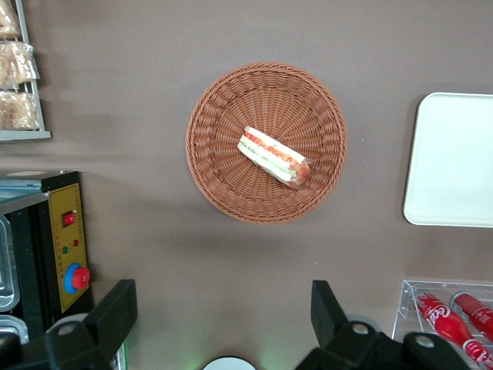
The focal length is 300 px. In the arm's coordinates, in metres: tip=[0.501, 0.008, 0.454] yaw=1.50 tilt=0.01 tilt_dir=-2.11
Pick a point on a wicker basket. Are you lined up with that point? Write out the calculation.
Wicker basket: at (212, 116)
Where the gripper would land: (243, 179)
Gap right in the image ~ -0.057 m
Gap up in the image ~ 0.124 m
Image right, in the arm's axes = (cos(yaw), sin(yaw)) = (cos(1.50), sin(1.50)) = (0.071, 0.997)
Image up, in the arm's axes = (-sin(yaw), cos(yaw)) = (-0.997, 0.071)
Move = gap right * image right + gap up * image up = -0.057 * (0.071, 0.997) + 0.124 * (-0.997, 0.071) = (-0.128, -0.048) m
New position = tip + move = (0.501, 0.008) + (-0.128, -0.048) = (0.373, -0.040) m
Distance to move = sqrt((-0.128)**2 + (-0.048)**2) = 0.137 m
Lined up (within 0.02 m)? 0.137 >= 0.02, so no
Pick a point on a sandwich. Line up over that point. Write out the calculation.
Sandwich: at (273, 156)
Where the gripper would land: (243, 179)
Gap right in the image ~ 0.055 m
Gap up in the image ~ 0.049 m
Image right, in the arm's axes = (cos(yaw), sin(yaw)) = (cos(1.50), sin(1.50)) = (0.071, 0.997)
Image up, in the arm's axes = (-sin(yaw), cos(yaw)) = (-0.997, 0.071)
Move = gap right * image right + gap up * image up = 0.055 * (0.071, 0.997) + 0.049 * (-0.997, 0.071) = (-0.045, 0.058) m
New position = tip + move = (0.501, 0.008) + (-0.045, 0.058) = (0.456, 0.066) m
Distance to move = sqrt((-0.045)**2 + 0.058**2) = 0.073 m
Lined up already (within 0.02 m)? 0.073 >= 0.02, so no
